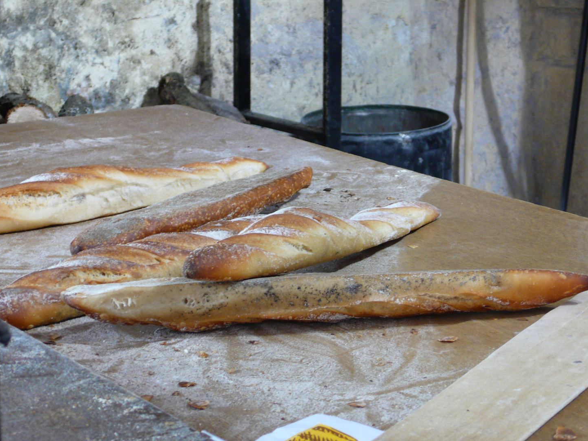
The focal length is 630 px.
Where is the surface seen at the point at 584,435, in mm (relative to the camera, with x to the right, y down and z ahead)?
(347, 257, 774)

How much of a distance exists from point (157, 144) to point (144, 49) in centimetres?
177

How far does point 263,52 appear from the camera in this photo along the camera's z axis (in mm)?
4194

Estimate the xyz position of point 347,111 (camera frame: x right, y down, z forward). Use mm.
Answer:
(306, -630, 3649)

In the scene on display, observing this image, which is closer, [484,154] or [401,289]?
[401,289]

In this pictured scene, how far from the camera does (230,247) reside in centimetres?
103

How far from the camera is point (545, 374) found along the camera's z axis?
862 mm

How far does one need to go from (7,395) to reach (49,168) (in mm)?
1521

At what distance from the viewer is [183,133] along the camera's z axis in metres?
2.48

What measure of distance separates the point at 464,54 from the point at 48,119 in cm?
312

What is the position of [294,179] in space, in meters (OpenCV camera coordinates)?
(0.00, -0.11, 1.70)

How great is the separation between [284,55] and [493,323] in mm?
3451

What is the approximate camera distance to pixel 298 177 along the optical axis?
1719mm

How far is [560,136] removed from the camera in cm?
407

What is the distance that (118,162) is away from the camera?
2084mm

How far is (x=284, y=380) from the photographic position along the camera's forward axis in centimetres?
91

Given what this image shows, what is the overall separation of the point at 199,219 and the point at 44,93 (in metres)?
2.59

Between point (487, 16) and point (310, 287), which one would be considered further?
point (487, 16)

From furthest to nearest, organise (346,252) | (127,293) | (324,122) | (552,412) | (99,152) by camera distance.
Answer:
(324,122)
(99,152)
(346,252)
(127,293)
(552,412)

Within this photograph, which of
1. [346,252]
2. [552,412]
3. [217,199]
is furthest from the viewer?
[217,199]

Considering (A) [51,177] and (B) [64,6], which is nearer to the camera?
(A) [51,177]

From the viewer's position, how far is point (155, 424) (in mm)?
582

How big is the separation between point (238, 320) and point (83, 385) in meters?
0.42
